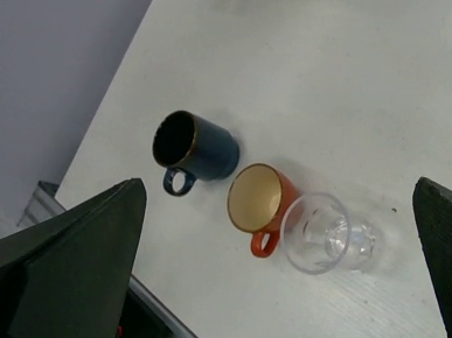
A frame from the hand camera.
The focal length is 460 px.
**Does forward motion of 38cm put the gripper's fingertips on the near side of the point level with the dark blue mug? True or false?**
False.

**Toward the dark blue mug seen at 196,149, how far does the orange cup seen at 262,194 need to go in each camera direction: left/right, up/down, forward/back? (Unit: centimeters)**
Left by 6.7cm, up by 3.8cm and forward by 4.0cm.

